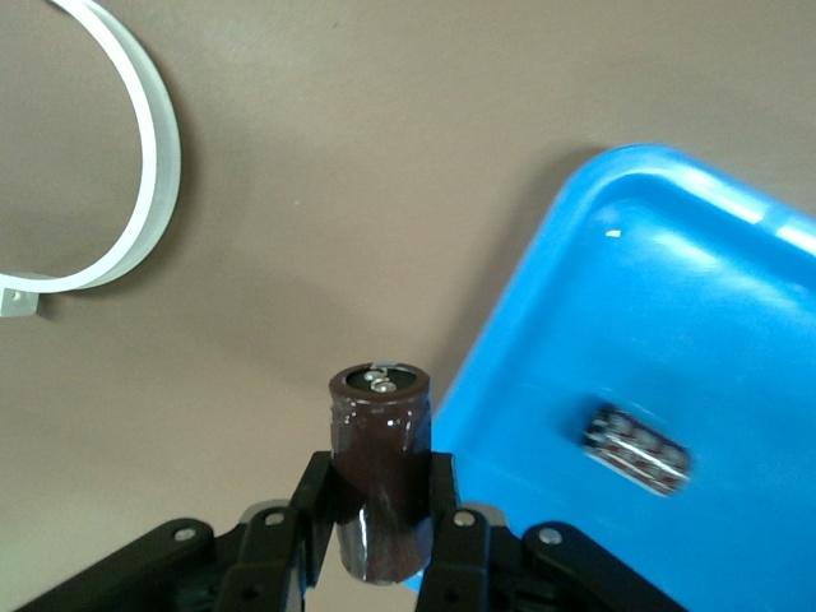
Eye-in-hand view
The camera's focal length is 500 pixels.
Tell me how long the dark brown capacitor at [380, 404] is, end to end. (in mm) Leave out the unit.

64

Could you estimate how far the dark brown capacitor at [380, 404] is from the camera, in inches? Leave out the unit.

5.1

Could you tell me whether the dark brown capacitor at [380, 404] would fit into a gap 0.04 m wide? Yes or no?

yes

